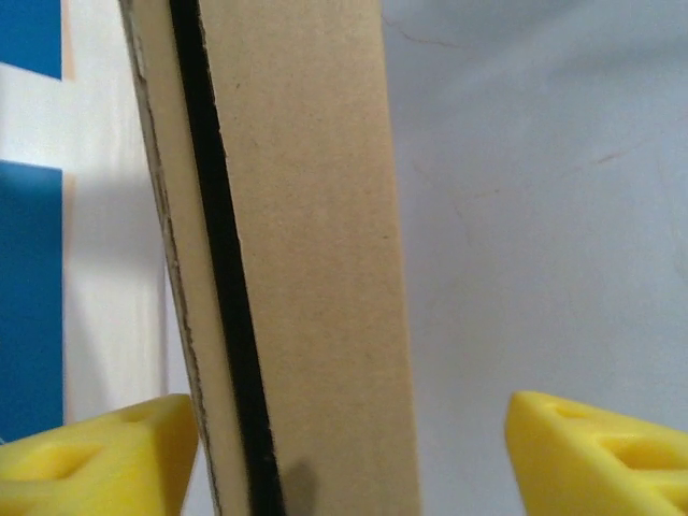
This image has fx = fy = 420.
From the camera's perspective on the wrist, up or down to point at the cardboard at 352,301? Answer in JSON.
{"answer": "up"}
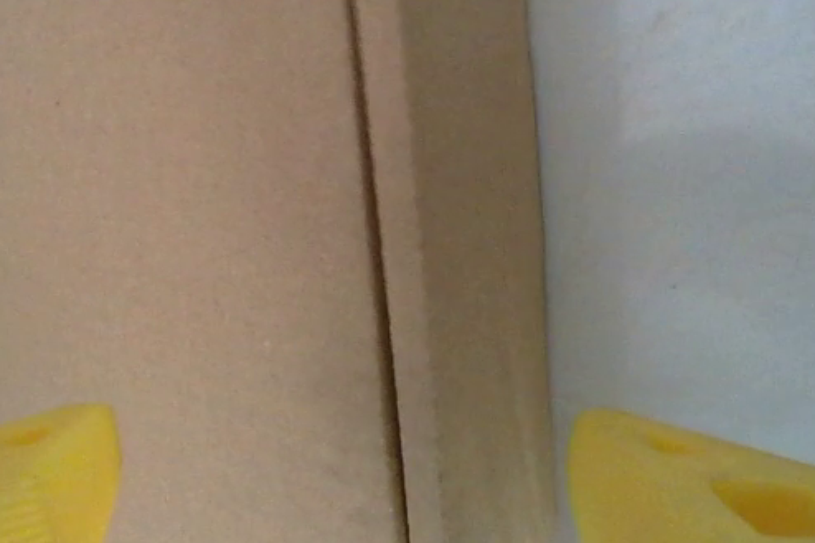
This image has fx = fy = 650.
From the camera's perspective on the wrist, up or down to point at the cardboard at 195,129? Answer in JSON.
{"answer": "up"}
